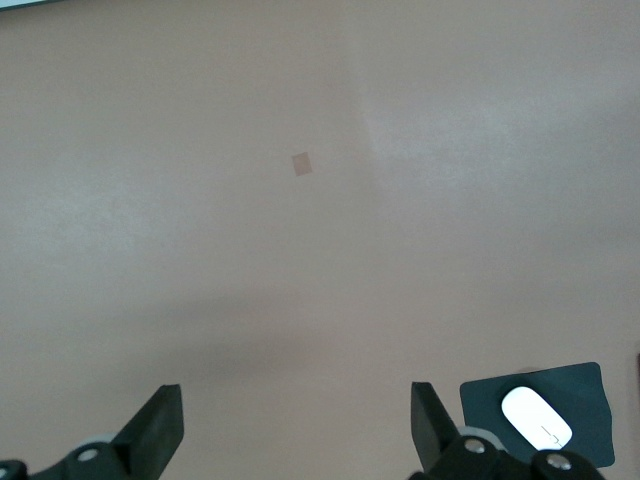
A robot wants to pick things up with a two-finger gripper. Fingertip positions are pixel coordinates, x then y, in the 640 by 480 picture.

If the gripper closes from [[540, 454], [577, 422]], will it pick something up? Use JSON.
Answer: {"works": false, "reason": "slips"}

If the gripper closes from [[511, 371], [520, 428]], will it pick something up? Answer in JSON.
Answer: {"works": false, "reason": "finger_hits_object"}

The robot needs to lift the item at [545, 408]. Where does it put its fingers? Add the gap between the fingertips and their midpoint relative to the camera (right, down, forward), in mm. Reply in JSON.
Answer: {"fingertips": [[511, 433], [550, 397]], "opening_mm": 77, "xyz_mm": [304, 250, 562]}

